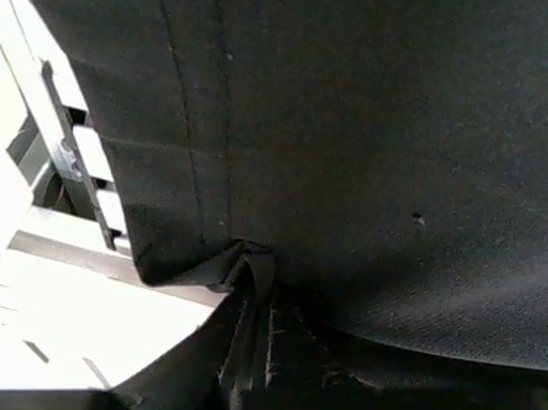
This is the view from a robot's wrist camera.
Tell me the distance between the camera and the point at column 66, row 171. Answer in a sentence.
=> The depth of the point at column 66, row 171 is 222 millimeters.
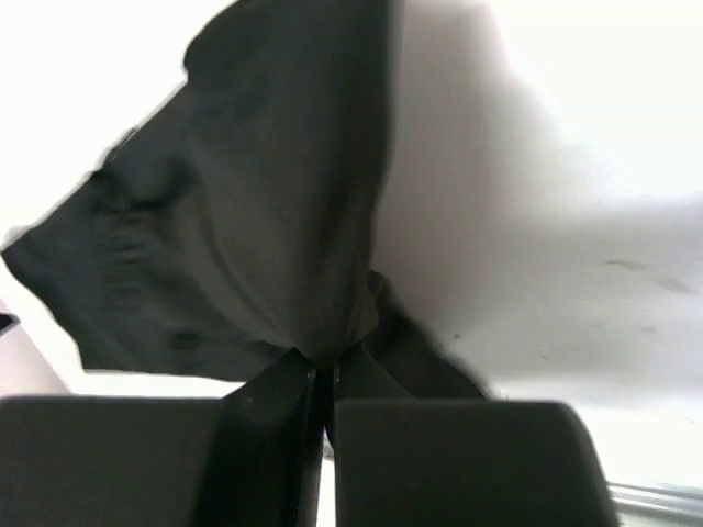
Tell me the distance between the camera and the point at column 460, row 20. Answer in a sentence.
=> The depth of the point at column 460, row 20 is 188 millimeters.
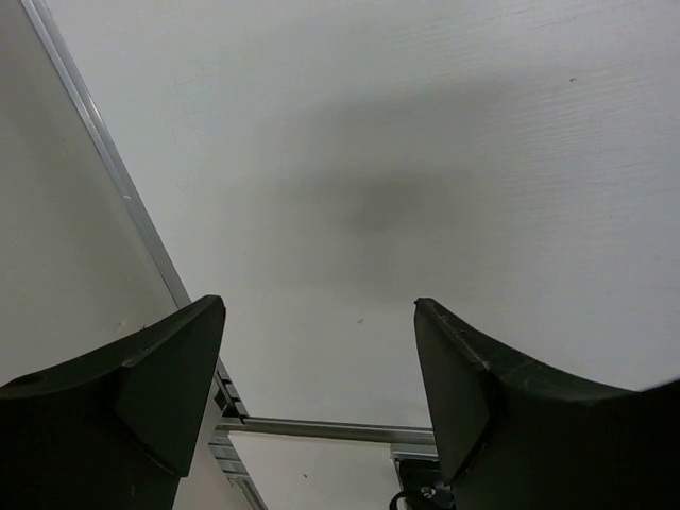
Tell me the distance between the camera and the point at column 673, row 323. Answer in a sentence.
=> The depth of the point at column 673, row 323 is 275 millimeters.
